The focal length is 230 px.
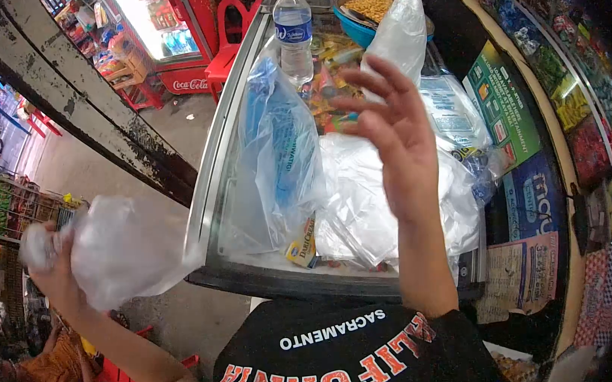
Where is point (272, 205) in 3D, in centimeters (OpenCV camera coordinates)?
(-4.0, 1.7, 27.3)

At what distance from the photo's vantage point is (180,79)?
1.44m

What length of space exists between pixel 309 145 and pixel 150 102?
2265 mm

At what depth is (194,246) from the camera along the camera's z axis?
0.41m

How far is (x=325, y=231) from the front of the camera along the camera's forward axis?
1.392 ft

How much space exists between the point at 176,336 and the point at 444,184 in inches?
60.66

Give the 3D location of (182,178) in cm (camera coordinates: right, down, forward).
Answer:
(-30.3, -3.5, 51.4)

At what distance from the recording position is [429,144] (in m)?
0.15

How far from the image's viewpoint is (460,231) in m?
0.39

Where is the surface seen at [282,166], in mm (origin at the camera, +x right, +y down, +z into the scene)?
(-27, -28, 264)

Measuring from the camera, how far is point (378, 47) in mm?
306

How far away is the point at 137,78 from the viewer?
4.003 ft

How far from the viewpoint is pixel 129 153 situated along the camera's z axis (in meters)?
0.33

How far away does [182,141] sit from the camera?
1584 millimetres
